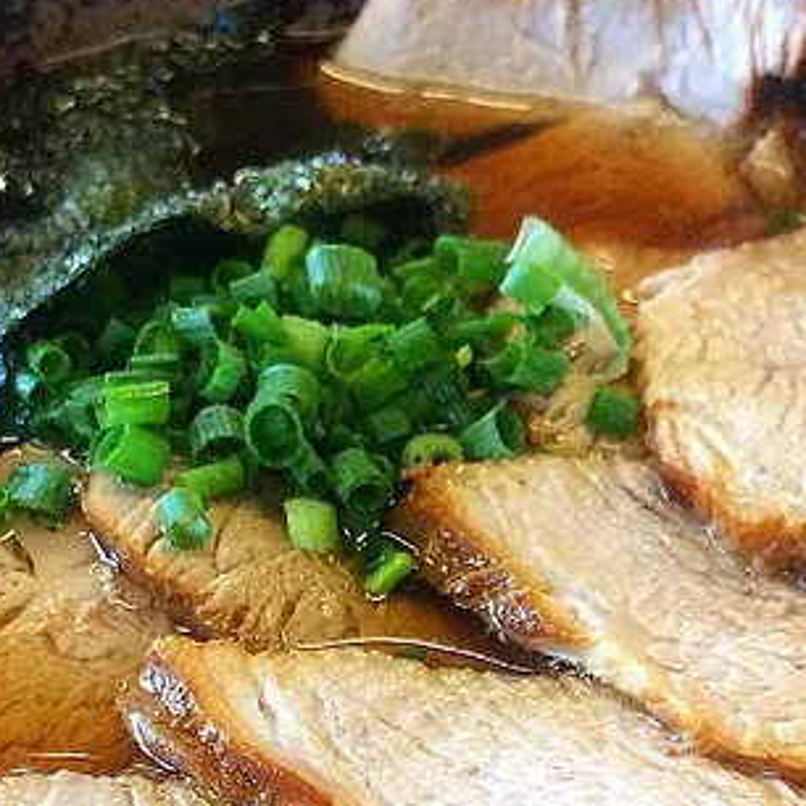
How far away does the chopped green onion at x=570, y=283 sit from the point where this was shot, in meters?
Around 0.337 meters.

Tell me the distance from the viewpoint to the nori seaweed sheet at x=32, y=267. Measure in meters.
Its depth is about 0.340 meters.

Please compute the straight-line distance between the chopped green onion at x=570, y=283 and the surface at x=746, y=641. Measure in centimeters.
I get 5.8 centimeters.

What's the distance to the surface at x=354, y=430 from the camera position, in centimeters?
The camera is 32.1 centimeters from the surface at x=354, y=430.

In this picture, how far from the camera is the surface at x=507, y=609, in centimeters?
It's about 30.7 centimeters away.

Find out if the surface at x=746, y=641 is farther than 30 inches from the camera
no

